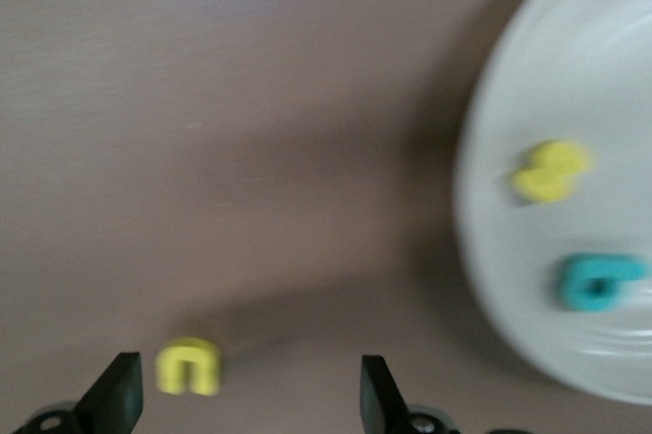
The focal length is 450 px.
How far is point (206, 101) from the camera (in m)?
0.176
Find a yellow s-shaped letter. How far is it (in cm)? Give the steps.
Position in the image: (550, 171)
Opposite edges: (527, 199), (574, 142)
Size in the image = sqrt((574 - 527)^2 + (199 - 142)^2) = 74 px
Real size ≈ 2.8 cm
Depth = focal length * real size / size in the image = 450 * 2.8 / 74 = 17.0 cm
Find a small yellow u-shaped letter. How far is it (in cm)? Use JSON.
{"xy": [189, 367], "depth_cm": 20.3}
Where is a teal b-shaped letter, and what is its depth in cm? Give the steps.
Position in the image: (596, 281)
Opposite edges: (599, 254), (599, 310)
Size in the image = 310 - 254 = 56 px
Real size ≈ 2.4 cm
Depth = focal length * real size / size in the image = 450 * 2.4 / 56 = 19.3 cm
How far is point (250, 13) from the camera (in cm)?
16.9
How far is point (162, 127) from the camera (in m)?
0.178
